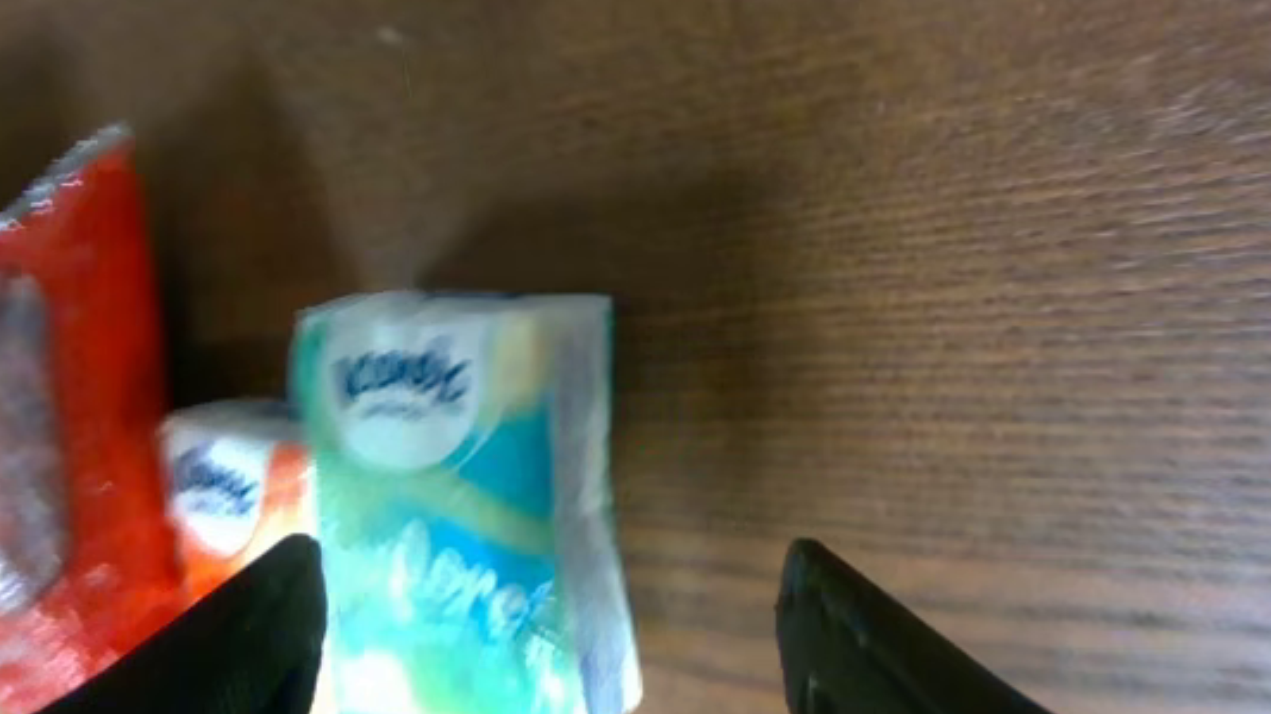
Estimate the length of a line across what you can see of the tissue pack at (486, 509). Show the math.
Physical span ~ 4.9 cm
Edge pixels: (317, 522), (609, 500)
Span in pixels = sqrt((609 - 317)**2 + (522 - 500)**2) = 293 px
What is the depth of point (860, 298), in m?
0.118
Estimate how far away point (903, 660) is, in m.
0.064
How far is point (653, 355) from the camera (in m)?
0.134
